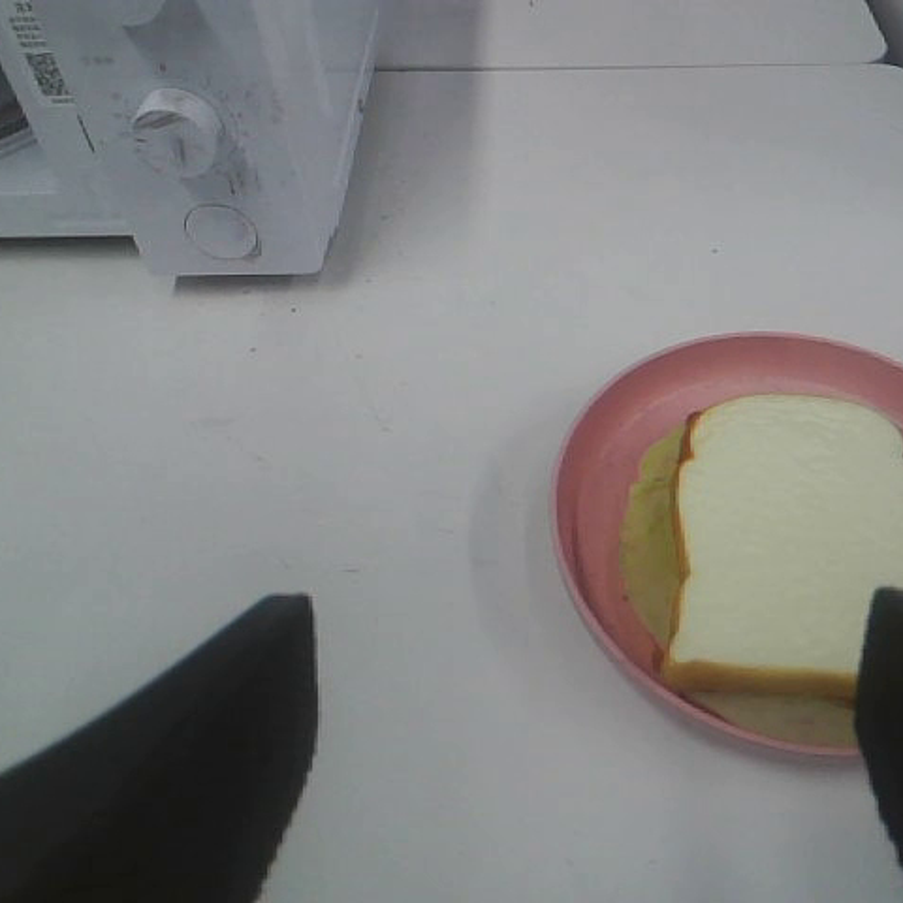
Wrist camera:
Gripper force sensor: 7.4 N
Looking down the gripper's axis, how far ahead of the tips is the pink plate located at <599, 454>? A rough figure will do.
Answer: In the gripper's forward direction, the gap from the tips to the pink plate located at <599, 454> measures 296mm.
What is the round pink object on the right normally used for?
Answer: Holding or serving food
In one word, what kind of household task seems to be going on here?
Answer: Cooking
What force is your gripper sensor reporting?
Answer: My gripper force sensor is reporting 7.4 N.
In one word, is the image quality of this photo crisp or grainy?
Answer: Grainy
